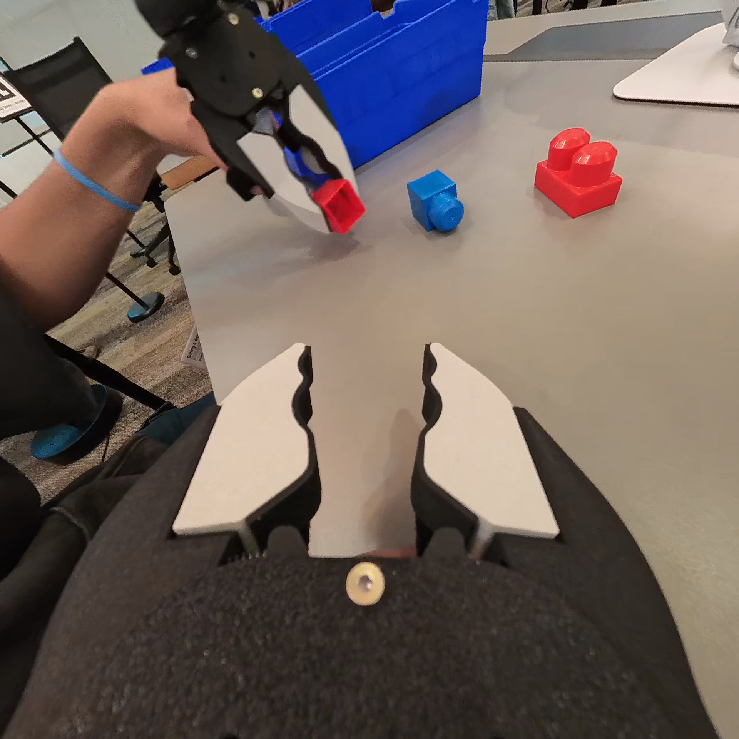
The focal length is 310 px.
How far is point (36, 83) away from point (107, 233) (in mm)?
2480

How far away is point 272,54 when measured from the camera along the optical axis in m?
0.23

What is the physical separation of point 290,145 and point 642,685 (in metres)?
0.35

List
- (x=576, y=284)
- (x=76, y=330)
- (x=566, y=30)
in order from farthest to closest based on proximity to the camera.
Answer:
1. (x=76, y=330)
2. (x=566, y=30)
3. (x=576, y=284)

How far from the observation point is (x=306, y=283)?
0.30 meters

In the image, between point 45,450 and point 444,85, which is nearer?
point 444,85

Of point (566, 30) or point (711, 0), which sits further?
point (566, 30)

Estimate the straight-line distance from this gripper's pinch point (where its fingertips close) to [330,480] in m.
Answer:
0.09

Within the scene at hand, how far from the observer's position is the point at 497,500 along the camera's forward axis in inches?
2.59

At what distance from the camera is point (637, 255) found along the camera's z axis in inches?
8.01

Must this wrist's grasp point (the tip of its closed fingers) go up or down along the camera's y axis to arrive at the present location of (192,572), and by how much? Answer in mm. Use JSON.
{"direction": "down", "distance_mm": 45}

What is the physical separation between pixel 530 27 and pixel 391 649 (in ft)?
2.80

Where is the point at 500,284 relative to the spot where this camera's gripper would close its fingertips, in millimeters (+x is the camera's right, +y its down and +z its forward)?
(96, -52, 82)

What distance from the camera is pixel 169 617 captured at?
0.04 m

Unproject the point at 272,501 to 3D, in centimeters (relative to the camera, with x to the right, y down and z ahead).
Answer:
(-2.0, 2.8, 6.5)

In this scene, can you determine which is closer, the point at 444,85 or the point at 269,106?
the point at 269,106

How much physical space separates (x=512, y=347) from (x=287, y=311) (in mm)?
191

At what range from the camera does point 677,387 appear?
0.15 meters

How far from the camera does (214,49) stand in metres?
0.21

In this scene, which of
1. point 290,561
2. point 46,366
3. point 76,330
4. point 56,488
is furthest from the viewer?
point 76,330

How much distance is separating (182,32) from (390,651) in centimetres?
33.0

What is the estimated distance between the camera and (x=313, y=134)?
0.838 ft

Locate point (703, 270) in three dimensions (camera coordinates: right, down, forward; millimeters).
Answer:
(197, -58, 183)

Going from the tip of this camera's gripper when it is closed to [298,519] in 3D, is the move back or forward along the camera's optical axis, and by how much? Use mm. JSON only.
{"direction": "back", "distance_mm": 71}

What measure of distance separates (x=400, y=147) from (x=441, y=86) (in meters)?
0.09

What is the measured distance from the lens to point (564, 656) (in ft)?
0.14

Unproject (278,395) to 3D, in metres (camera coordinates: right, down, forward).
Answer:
(-0.028, 0.008, 0.095)
